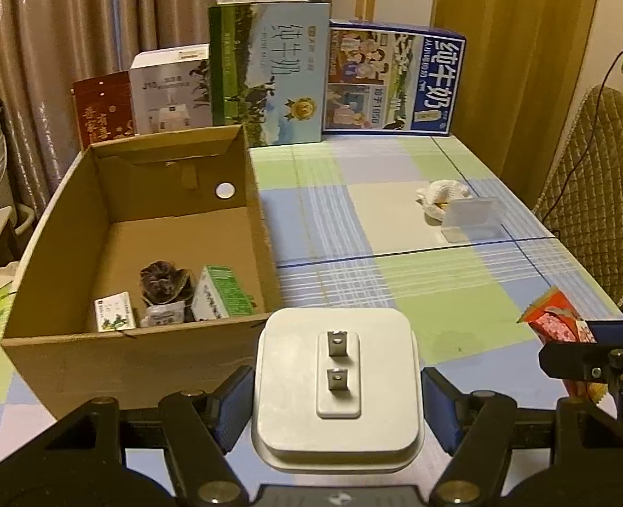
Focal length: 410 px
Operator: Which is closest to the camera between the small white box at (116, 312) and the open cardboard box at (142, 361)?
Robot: the open cardboard box
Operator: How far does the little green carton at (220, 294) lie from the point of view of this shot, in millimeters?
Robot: approx. 360 millimeters
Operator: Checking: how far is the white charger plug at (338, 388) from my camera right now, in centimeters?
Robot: approx. 12 centimeters
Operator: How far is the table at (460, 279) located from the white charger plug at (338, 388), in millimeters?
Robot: approx. 404 millimeters
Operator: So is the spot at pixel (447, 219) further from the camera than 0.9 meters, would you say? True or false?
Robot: false
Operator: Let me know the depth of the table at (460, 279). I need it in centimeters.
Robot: approx. 48 centimeters
